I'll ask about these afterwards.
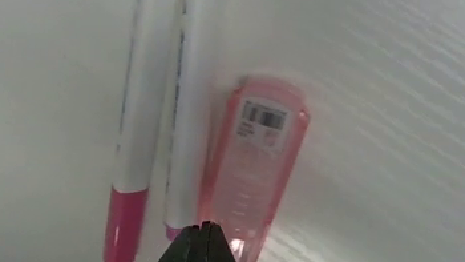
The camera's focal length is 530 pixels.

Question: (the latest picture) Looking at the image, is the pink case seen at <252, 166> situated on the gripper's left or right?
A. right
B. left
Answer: A

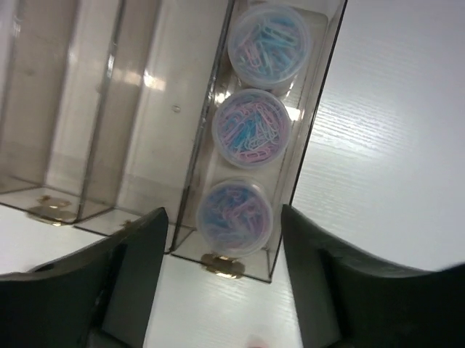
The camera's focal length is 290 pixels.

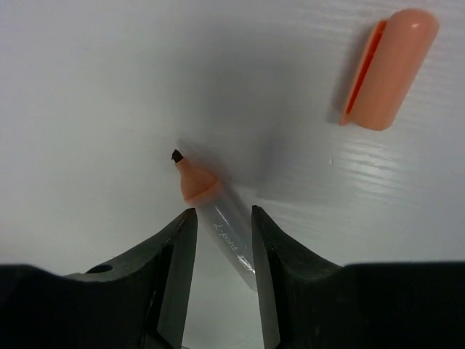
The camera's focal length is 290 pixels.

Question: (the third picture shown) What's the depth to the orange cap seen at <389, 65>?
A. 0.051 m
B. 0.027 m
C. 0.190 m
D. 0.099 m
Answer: D

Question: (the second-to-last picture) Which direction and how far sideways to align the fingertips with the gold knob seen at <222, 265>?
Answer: Left: 0.004 m.

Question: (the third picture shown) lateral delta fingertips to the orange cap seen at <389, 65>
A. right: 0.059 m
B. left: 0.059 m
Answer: A

